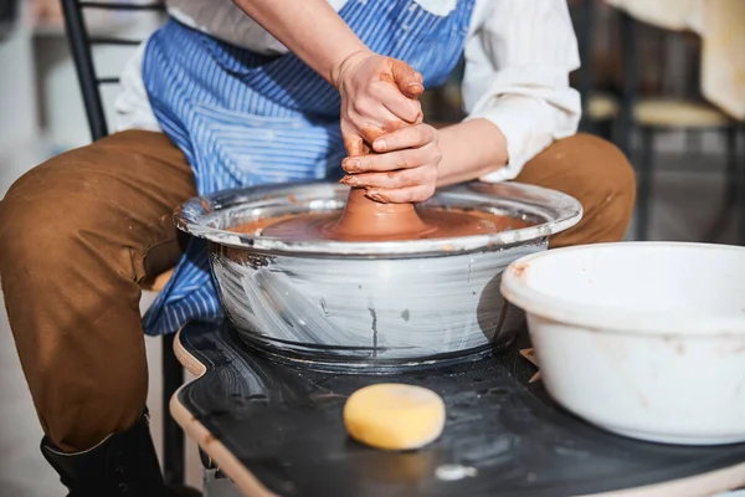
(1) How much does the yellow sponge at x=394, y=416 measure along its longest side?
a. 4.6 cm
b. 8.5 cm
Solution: b
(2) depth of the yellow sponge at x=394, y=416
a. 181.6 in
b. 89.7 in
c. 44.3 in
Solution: c
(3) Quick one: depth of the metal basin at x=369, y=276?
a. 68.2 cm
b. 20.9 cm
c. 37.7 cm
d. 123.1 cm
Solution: d
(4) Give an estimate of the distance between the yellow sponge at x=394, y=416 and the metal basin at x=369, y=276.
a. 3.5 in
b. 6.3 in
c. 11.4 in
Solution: b
